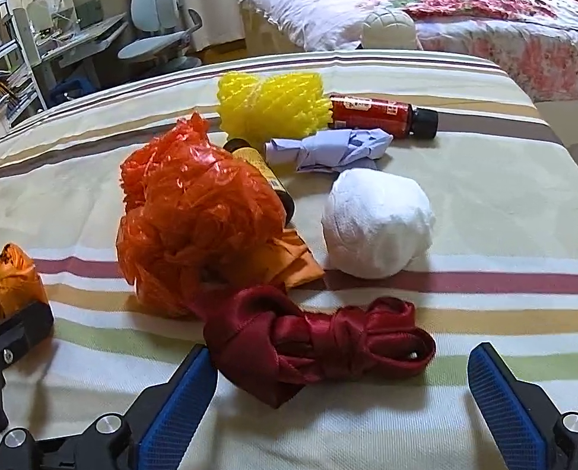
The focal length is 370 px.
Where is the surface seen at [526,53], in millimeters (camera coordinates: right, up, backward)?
(483, 399, -584)

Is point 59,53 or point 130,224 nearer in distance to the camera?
point 130,224

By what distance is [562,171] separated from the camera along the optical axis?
0.598 feet

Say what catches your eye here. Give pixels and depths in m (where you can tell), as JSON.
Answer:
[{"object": "lilac wad", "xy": [331, 148], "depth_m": 0.190}, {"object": "orange-red plastic bag", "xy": [194, 214], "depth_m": 0.123}, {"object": "red bottle", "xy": [380, 113], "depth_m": 0.212}, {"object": "yellow net", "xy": [275, 105]}, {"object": "white wad", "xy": [377, 222], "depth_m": 0.117}, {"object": "bed", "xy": [461, 7], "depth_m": 0.547}]

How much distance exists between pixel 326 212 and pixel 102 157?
0.230m

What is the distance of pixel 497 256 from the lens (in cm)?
14.6

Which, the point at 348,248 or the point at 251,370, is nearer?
the point at 251,370

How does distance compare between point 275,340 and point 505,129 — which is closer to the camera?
point 275,340

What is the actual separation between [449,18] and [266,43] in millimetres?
1251

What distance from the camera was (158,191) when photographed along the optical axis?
0.129 metres

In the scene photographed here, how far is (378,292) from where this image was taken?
0.143 meters

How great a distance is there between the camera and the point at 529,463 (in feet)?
0.183

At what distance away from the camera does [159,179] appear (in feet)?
0.427

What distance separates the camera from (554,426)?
0.058 metres

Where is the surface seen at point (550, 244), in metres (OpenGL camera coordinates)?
(0.126, -0.003, -0.145)

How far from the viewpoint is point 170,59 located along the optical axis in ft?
7.269

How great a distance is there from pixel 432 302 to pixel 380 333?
0.127ft

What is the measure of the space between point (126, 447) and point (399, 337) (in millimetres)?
85
